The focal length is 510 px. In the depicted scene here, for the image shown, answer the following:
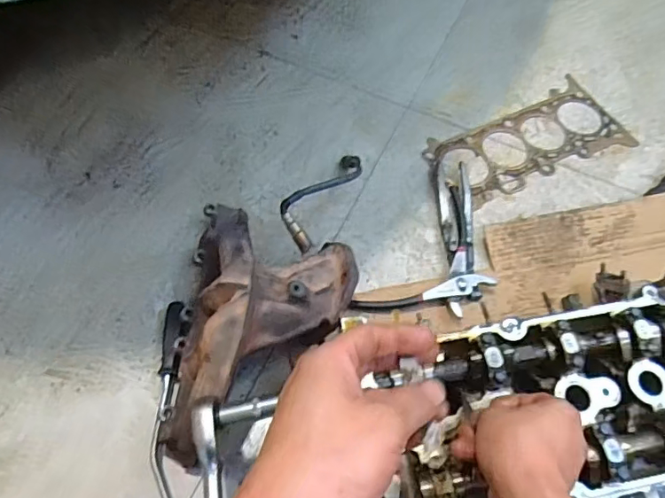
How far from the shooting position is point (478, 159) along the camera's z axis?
78.2 cm

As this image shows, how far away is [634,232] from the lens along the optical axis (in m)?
0.707

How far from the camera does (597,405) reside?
1.564 feet

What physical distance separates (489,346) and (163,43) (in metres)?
0.753

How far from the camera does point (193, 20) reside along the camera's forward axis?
938 millimetres

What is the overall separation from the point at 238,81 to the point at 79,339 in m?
0.476

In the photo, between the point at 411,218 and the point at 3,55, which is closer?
the point at 411,218

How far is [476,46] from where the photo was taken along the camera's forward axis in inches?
35.87

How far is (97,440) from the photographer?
548mm

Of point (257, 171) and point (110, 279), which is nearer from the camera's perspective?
point (110, 279)

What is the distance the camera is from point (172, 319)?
611 millimetres

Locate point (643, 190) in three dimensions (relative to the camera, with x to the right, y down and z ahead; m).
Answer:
(0.466, -0.088, 0.770)

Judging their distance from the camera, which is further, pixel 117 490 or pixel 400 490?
pixel 117 490

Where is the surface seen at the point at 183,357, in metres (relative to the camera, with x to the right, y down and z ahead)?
(-0.170, 0.123, 0.584)

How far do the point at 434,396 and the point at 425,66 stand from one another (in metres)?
0.733

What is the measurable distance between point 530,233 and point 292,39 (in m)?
0.529

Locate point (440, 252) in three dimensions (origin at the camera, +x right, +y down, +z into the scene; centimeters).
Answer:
(14.6, 0.5, 69.7)

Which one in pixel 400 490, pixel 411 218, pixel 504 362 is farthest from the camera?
pixel 411 218

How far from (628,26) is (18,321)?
3.644 feet

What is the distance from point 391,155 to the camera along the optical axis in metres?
0.780

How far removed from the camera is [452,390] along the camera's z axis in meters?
0.496

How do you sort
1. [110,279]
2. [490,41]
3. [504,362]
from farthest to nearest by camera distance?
1. [490,41]
2. [110,279]
3. [504,362]

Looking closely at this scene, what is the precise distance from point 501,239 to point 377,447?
1.728ft
